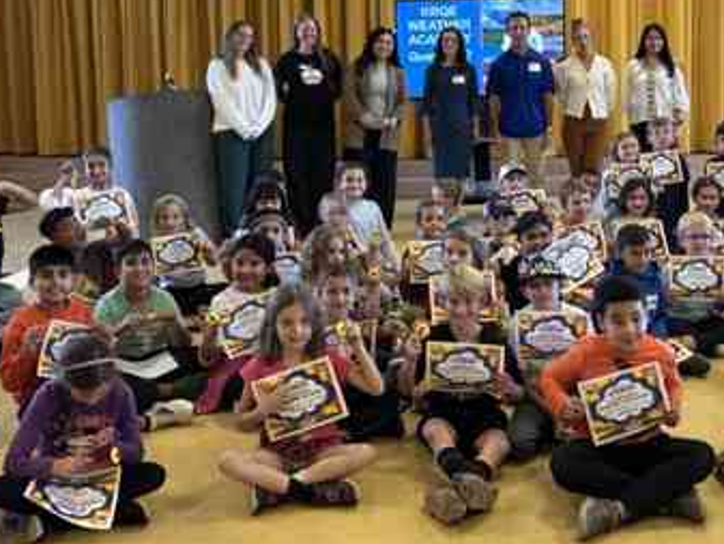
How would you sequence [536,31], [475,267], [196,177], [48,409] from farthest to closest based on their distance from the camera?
[536,31], [196,177], [475,267], [48,409]

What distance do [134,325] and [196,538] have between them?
1.42 metres

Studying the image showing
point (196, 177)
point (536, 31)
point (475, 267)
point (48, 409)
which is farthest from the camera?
point (536, 31)

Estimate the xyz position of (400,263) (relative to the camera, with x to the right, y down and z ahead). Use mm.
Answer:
(203, -48, 5034)

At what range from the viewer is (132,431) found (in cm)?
325

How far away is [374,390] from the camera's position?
3448 mm

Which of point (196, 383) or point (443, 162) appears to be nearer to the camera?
point (196, 383)

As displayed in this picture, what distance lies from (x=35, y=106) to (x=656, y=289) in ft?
23.4

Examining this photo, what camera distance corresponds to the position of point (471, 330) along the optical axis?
3505 millimetres

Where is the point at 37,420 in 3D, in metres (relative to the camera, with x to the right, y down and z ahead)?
(-0.95, 0.43, 3.18)

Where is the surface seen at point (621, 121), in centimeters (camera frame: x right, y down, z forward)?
(231, -134, 851)

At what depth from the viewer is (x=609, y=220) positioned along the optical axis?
5.33m

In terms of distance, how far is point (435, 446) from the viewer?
3412mm

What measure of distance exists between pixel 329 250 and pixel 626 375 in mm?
1640

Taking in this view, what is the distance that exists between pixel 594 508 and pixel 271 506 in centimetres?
102

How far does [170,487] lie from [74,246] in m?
1.70

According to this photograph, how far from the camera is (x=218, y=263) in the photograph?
494 centimetres

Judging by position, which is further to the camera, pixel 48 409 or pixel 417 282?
pixel 417 282

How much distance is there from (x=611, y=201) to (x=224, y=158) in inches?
107

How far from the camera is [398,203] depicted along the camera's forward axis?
8.58m

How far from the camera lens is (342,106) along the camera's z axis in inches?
303

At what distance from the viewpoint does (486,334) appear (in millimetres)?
3709

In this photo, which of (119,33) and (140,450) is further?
(119,33)
